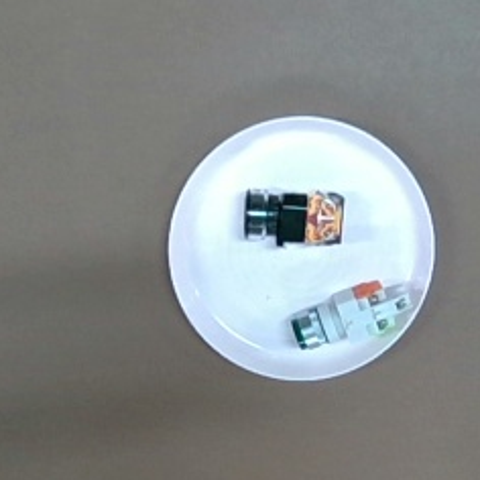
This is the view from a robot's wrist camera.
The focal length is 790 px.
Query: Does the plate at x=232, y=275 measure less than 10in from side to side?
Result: Yes
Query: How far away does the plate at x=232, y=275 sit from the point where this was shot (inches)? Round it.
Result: 22in
